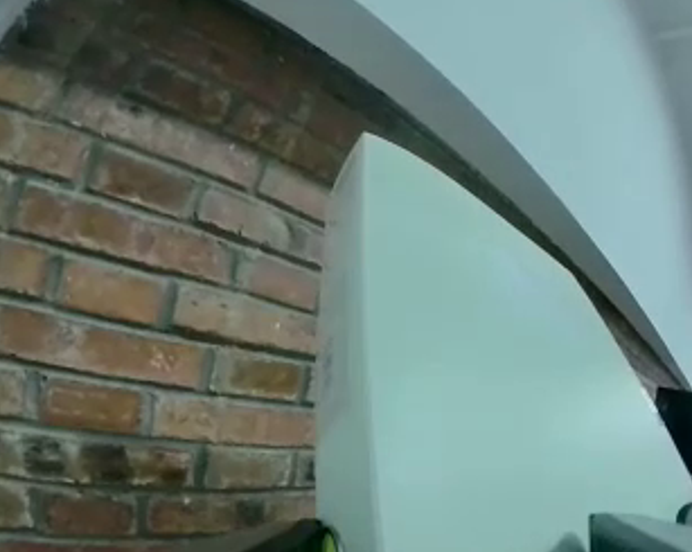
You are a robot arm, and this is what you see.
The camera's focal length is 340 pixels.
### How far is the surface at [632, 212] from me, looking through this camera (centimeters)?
75.4

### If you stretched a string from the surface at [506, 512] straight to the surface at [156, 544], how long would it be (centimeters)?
42.7

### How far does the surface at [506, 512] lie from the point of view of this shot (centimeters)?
7.8

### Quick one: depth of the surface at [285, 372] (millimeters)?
423

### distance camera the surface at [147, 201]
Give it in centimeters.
36.6

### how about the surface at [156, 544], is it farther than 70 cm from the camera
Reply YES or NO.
NO.

